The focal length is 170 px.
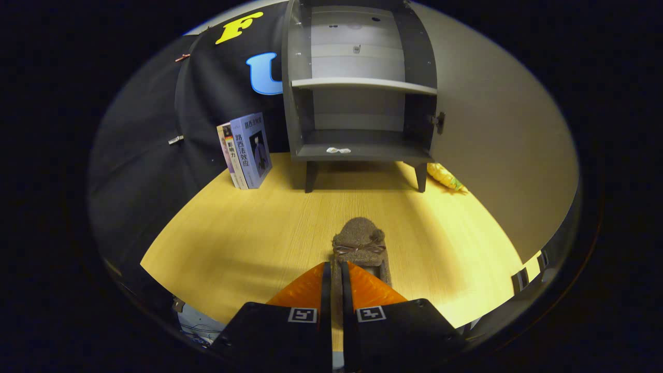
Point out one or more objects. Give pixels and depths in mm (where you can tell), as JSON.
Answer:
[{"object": "small pale scrap", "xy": [335, 150], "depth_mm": 396}, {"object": "cabinet", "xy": [359, 83], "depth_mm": 274}, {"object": "shoe", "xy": [359, 243]}, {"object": "table", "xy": [248, 233], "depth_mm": 333}]

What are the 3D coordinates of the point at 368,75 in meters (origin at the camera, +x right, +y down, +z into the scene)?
(0.117, -0.480, 0.453)

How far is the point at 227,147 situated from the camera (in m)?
0.40

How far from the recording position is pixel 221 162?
800 millimetres

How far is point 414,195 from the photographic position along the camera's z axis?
0.43 m

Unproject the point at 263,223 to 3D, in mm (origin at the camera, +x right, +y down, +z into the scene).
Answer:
(-166, 79, 361)

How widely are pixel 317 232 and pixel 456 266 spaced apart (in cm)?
29.7

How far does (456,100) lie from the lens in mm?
214

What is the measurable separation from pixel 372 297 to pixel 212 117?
1000mm

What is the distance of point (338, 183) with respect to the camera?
1.619ft

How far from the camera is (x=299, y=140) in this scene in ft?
1.30

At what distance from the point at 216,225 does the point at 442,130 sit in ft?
1.95

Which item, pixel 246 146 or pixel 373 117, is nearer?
pixel 246 146

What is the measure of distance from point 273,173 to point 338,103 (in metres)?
0.38

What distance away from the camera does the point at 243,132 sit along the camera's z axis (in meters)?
0.38

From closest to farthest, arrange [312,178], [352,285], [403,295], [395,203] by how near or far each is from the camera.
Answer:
[352,285], [403,295], [395,203], [312,178]

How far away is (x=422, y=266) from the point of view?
253 millimetres

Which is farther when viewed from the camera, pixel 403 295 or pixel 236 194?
pixel 236 194
